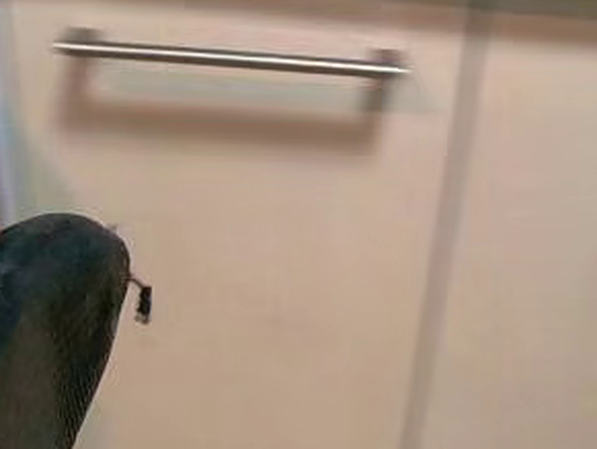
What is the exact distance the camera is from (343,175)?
540 millimetres

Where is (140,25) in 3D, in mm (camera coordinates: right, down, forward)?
(-96, -122, 499)

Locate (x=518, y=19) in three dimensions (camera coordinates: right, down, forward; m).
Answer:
(0.130, -0.121, 0.478)

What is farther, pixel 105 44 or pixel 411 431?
pixel 411 431

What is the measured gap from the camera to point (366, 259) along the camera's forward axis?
0.572 meters

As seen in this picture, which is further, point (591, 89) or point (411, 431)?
point (411, 431)

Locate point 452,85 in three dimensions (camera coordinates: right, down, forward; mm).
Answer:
(95, -86, 503)

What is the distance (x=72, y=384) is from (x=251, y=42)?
1.406ft

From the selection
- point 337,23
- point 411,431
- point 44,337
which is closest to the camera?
point 44,337

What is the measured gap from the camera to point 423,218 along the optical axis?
55.2 centimetres

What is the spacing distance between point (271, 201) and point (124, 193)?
100 mm

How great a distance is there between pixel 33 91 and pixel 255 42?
0.148m

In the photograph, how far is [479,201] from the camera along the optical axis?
1.779 feet

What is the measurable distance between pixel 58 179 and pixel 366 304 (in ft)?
0.752

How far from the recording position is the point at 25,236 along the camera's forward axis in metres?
0.088

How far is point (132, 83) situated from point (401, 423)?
1.077 feet

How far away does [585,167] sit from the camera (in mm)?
523

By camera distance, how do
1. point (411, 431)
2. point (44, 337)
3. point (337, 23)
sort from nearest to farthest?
point (44, 337) → point (337, 23) → point (411, 431)

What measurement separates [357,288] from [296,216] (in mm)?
71

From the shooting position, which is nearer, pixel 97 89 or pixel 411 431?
pixel 97 89

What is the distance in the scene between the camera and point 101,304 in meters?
0.096

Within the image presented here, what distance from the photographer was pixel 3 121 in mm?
539

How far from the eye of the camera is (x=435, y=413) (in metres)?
0.635
